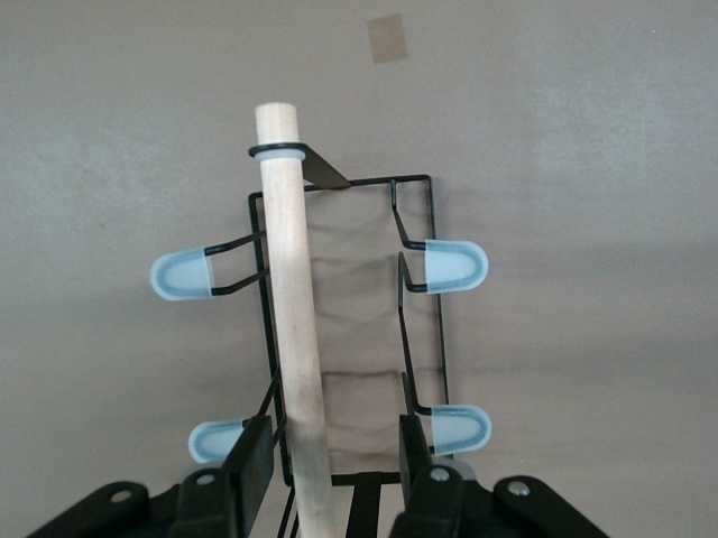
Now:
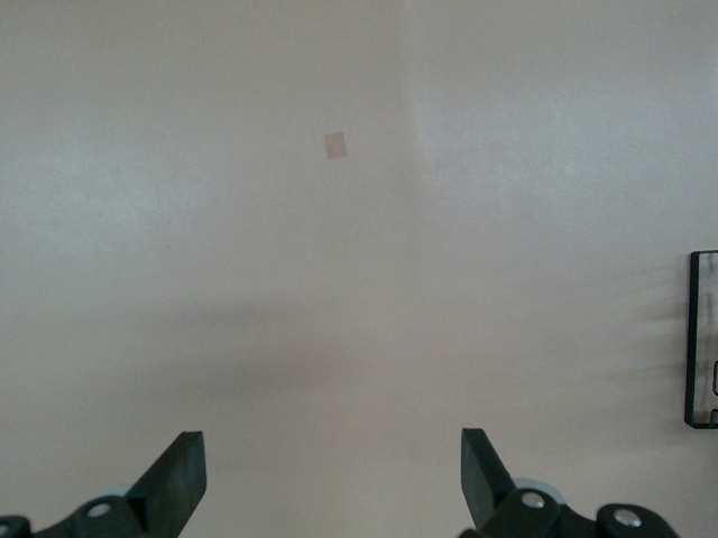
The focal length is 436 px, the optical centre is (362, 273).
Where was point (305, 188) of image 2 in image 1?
[334, 119]
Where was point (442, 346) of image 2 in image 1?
[572, 394]
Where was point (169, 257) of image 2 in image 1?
[105, 243]
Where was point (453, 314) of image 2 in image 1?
[594, 338]
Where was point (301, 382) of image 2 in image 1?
[328, 451]
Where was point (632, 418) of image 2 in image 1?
out of view
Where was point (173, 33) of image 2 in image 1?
out of view
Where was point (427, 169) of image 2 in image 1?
[556, 79]
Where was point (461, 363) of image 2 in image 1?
[604, 422]
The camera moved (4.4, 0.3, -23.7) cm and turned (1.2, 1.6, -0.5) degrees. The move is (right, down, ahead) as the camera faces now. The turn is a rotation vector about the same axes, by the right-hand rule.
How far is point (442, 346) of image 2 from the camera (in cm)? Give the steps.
Match in image 1: (572, 394)
Lens distortion: small
Corrected for the turn = (572, 394) rotated by (-1.2, -1.6, 0.5) degrees = (557, 404)
Disparity in x = 557 - 442 = 115 px
Pixels from centre = 557 - 362 = 195 px
Depth = (focal length * move right - pixels from centre * move ahead) / disparity = (436 * 4.4 - 195 * (-23.7)) / 115 = (1918.4 - (-4621.5)) / 115 = 6539.9 / 115 = 56.9 cm
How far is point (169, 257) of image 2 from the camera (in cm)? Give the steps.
Match in image 1: (105, 243)
Lens distortion: small
Corrected for the turn = (105, 243) rotated by (-1.2, -1.6, 0.5) degrees = (89, 249)
Disparity in x = 89 - 169 = -80 px
Pixels from centre = 89 - 362 = -273 px
Depth = (focal length * move right - pixels from centre * move ahead) / disparity = (436 * 4.4 - (-273) * (-23.7)) / (-80) = (1918.4 - 6470.1) / (-80) = -4551.7 / (-80) = 56.9 cm
